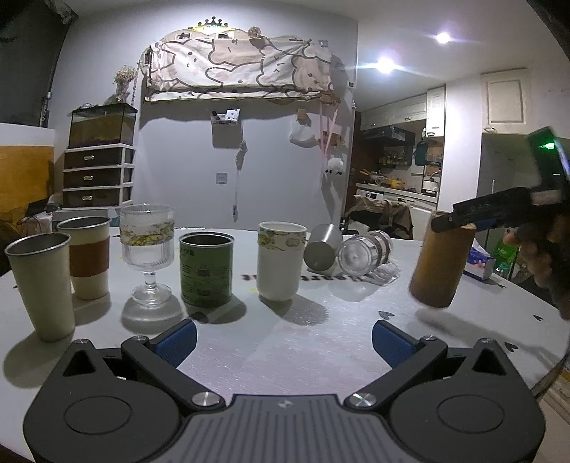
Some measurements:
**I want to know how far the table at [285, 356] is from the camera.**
25.6cm

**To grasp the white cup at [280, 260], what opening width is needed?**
6.0cm

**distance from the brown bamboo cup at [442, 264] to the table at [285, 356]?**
22.4cm

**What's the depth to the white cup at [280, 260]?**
34.0cm

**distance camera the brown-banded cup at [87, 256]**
27.2cm

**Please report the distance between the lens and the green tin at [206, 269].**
31.6cm

